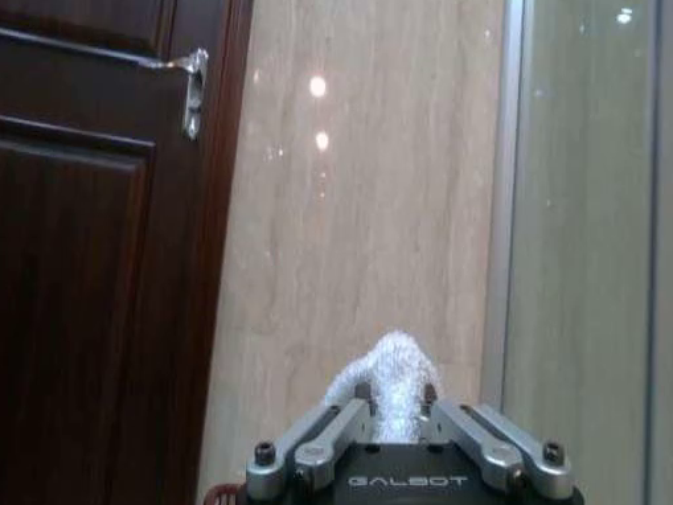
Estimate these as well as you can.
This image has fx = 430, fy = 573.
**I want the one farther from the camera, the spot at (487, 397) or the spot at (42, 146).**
spot at (42, 146)

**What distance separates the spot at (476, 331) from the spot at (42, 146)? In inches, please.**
36.6

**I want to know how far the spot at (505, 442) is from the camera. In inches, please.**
5.4

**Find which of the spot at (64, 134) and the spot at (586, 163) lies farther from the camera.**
spot at (64, 134)

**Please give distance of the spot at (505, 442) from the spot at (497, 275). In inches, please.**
28.1

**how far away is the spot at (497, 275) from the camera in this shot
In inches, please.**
31.6

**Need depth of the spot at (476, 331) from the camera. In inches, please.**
32.3

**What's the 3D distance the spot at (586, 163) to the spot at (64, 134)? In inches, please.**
39.2

